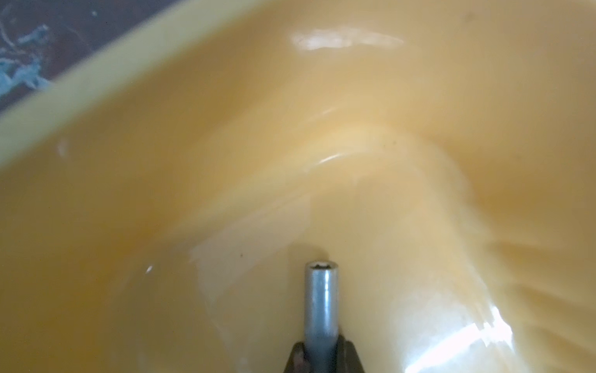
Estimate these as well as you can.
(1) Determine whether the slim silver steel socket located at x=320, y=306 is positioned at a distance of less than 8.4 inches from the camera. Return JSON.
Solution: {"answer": true}
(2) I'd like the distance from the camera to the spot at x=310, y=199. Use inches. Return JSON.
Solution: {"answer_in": 3.8}
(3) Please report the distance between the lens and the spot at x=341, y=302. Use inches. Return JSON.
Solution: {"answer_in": 3.7}
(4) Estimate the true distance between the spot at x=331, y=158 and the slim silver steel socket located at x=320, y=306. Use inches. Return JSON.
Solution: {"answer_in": 1.9}
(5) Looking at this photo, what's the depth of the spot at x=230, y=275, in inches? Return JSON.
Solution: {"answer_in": 3.9}
